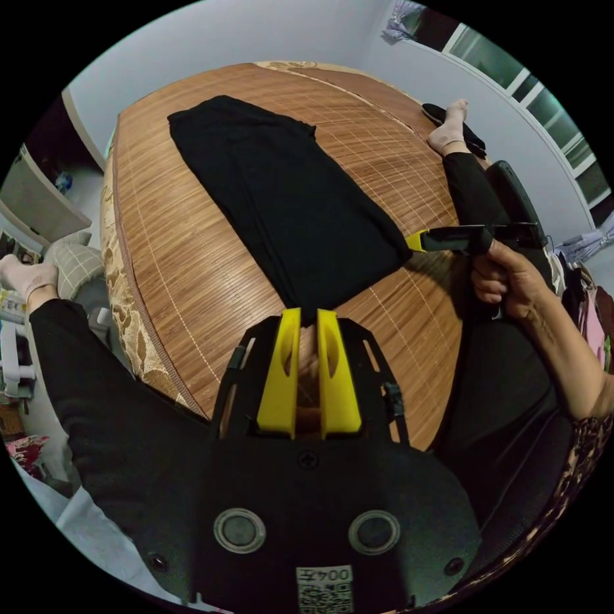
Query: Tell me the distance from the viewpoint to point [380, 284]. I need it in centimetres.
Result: 23.3 centimetres.
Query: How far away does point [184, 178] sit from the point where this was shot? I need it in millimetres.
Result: 221 millimetres.
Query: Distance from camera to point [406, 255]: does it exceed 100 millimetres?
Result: Yes.
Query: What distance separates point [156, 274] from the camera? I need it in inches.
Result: 7.3 inches.
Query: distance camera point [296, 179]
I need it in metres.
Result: 0.230 metres.
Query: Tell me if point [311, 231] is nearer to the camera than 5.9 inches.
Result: No.
